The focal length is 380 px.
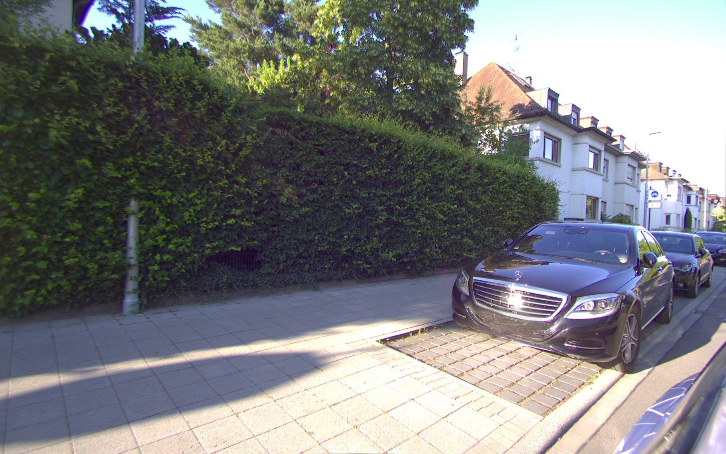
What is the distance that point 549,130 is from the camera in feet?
67.2

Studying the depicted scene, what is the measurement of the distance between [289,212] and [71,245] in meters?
2.84

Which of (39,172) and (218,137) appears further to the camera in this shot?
(218,137)

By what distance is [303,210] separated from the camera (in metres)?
6.17

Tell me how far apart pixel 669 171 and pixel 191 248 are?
51.7m

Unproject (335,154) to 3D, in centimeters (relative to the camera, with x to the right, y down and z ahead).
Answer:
(-40, -113, 652)

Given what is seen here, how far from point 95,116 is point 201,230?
1738 mm

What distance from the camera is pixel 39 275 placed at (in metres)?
4.14

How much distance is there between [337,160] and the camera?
6.54 metres

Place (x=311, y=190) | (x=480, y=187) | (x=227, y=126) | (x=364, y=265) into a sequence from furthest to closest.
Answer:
(x=480, y=187)
(x=364, y=265)
(x=311, y=190)
(x=227, y=126)

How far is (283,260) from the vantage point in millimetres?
6221

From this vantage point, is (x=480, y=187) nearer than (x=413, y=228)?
No

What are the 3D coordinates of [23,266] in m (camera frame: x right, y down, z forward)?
(-3.59, 0.45, 4.03)

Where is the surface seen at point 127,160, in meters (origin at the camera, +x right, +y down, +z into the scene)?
(-2.76, -0.72, 4.50)

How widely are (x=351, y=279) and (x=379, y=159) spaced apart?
2282mm

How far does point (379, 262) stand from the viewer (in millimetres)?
7399

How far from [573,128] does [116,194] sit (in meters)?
24.2

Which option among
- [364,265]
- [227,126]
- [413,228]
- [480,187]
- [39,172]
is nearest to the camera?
[39,172]

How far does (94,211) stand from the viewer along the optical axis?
4402mm

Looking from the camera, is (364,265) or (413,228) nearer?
(364,265)

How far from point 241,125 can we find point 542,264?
14.3 ft

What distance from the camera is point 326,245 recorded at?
661 cm

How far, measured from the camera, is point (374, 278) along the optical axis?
7.73 meters
